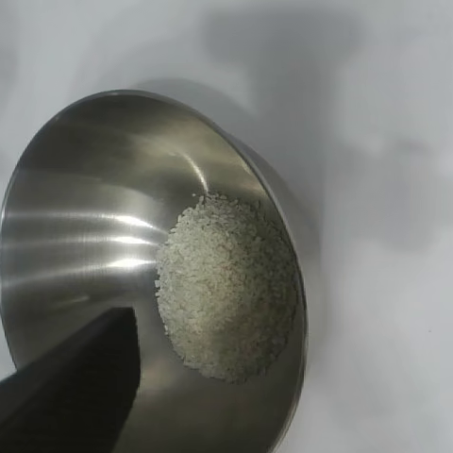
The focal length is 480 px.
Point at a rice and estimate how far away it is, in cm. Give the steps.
Pixel: (225, 260)
Edges: (226, 197), (226, 380)
Apparent size = 380 - 197 = 183 px
Real size: about 11.3 cm
Distance from the camera = focal length * real size / apparent size = 480 * 11.3 / 183 = 29.6 cm
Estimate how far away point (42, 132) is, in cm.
25.2
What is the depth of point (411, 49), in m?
0.259
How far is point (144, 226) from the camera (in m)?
0.321
